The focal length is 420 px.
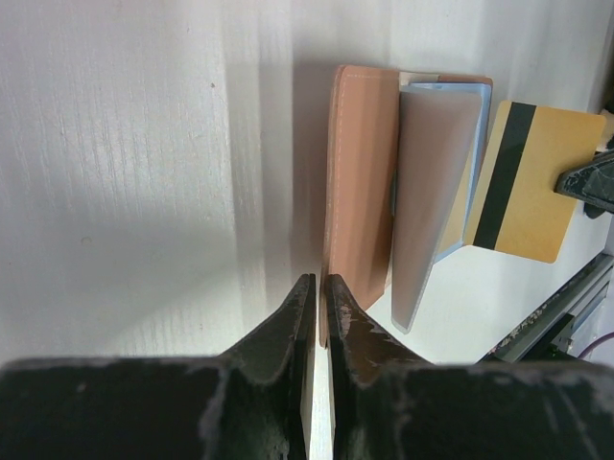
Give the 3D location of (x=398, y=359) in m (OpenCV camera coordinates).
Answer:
(0.017, 0.024, 0.075)

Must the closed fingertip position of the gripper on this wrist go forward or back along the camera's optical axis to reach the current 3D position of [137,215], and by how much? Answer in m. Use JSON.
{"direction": "back", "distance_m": 0.023}

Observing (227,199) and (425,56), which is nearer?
(227,199)

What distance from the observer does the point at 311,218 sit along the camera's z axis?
0.17 meters

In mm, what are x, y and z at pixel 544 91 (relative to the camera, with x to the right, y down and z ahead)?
(176, -103, 297)

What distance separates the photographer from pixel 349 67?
13.1 centimetres

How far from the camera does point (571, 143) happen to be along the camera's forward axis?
21.6cm

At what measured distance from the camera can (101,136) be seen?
0.11 m

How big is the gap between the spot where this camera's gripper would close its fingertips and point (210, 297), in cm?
4.0

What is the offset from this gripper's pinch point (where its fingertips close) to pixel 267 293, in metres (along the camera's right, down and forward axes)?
(-0.021, 0.007, 0.019)

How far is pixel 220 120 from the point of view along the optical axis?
13.6 cm

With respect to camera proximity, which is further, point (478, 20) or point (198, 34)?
point (478, 20)

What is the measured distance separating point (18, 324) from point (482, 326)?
0.32m

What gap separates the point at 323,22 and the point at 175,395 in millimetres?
152

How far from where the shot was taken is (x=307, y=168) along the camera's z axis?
0.17m

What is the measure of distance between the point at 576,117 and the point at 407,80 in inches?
3.95

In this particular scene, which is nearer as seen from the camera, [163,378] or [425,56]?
[163,378]

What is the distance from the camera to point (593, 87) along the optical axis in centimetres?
36.6

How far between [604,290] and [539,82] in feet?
1.73

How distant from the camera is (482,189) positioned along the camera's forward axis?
0.24 meters

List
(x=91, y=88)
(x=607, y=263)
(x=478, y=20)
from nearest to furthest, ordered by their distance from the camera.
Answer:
(x=91, y=88)
(x=478, y=20)
(x=607, y=263)

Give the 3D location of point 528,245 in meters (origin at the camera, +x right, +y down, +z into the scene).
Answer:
(0.131, 0.009, 0.239)

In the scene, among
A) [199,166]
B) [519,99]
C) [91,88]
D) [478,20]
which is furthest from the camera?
[519,99]

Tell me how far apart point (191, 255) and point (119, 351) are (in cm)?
3.7

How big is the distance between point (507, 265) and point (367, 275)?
0.22 m

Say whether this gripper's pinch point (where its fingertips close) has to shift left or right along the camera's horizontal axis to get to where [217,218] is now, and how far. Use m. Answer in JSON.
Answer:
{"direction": "left", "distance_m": 0.036}

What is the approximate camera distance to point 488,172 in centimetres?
23.4
